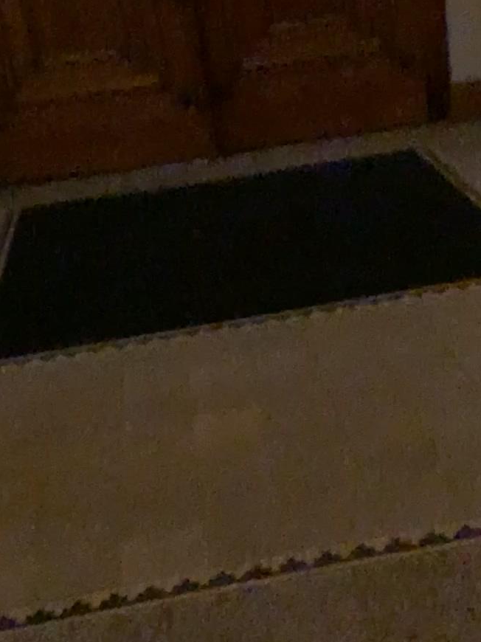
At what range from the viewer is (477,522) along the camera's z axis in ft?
8.64

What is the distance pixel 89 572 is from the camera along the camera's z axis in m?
2.70

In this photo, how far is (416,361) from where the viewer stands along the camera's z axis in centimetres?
348

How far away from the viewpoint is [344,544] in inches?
104

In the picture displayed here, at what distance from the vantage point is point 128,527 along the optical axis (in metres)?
2.85

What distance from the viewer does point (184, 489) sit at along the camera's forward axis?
299 centimetres

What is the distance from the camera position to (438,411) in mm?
3155
